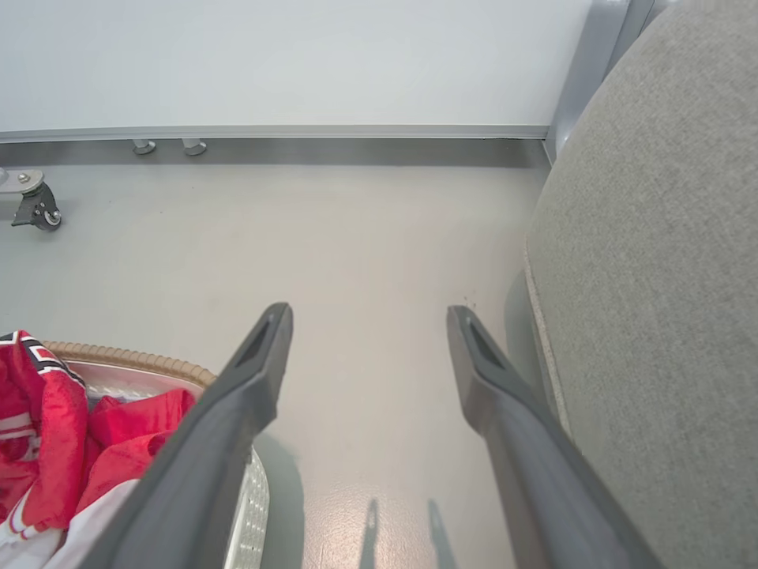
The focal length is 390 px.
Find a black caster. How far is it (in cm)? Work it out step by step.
Location: (36, 214)
Endpoints: (36, 227), (43, 182)
Size in the image = √((43 − 36)² + (227 − 182)²) = 46 px
Physical size ≈ 6.4 cm
Depth = focal length × physical size / size in the image = 390 × 6.4 / 46 = 54.3 cm
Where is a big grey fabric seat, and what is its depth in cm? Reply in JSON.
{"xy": [692, 243], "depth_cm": 15.4}
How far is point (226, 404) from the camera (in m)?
0.075
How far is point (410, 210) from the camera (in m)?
0.545
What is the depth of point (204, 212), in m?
0.572
